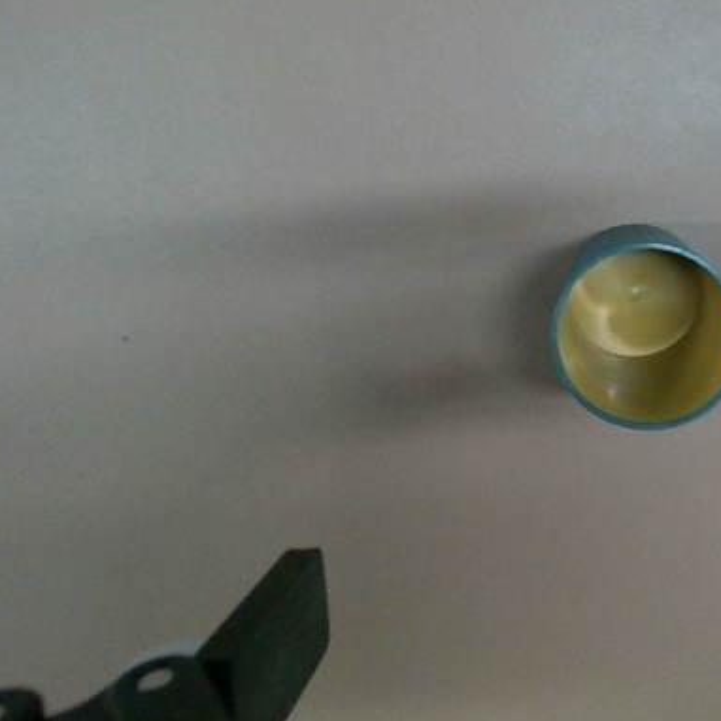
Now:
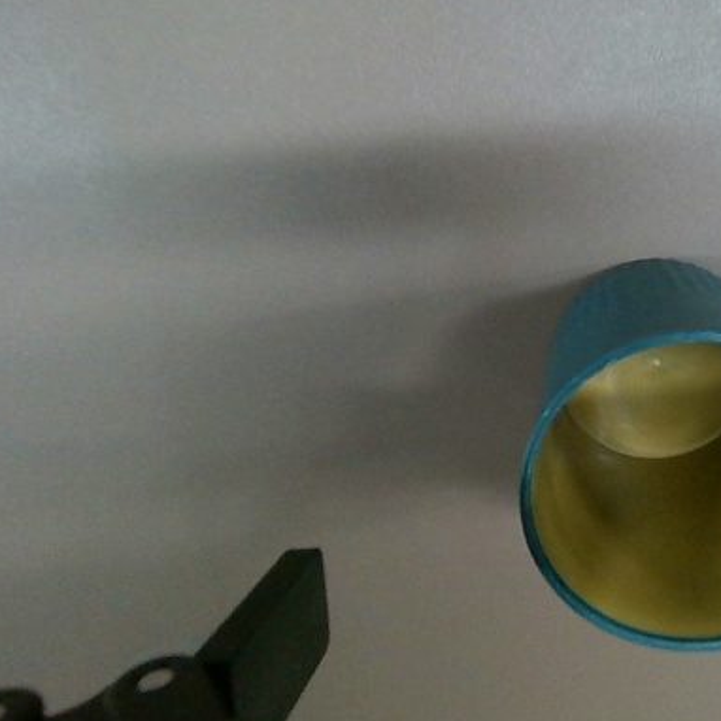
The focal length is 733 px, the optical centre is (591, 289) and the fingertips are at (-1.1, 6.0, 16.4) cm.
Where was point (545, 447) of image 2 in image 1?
[564, 338]
